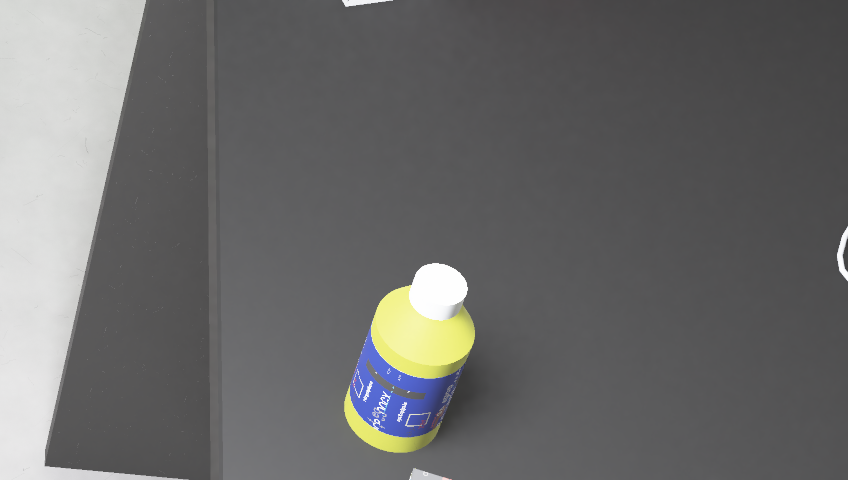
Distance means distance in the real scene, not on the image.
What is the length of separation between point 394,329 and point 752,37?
48.9 centimetres

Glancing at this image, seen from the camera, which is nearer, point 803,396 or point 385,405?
point 385,405

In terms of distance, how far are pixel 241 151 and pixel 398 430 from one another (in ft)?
0.787

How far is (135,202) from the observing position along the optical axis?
218.8 centimetres

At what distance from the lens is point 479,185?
1.670m

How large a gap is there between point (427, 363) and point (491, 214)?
22.4 cm

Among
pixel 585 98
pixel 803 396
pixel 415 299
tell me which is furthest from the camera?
pixel 585 98

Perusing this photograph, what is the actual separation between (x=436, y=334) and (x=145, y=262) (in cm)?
83.5

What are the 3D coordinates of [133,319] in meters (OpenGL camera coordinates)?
(-0.255, -0.070, -2.302)

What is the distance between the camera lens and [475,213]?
165.2 centimetres

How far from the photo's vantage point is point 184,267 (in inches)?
88.73

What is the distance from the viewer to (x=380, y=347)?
146.1cm

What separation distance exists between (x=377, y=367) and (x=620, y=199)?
287 millimetres

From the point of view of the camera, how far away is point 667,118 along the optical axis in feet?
5.753

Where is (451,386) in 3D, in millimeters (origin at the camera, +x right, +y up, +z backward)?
(16, -83, -1481)

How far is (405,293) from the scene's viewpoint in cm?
145.9

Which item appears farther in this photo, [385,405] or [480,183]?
[480,183]

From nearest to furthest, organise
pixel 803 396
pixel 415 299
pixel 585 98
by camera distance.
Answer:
pixel 415 299 → pixel 803 396 → pixel 585 98

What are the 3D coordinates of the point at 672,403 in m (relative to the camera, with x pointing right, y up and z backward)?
(0.150, -0.099, -1.587)

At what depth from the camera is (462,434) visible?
153.1 cm

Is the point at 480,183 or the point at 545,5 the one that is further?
the point at 545,5

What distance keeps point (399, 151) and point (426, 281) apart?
0.797ft

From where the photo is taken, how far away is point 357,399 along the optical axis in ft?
4.919
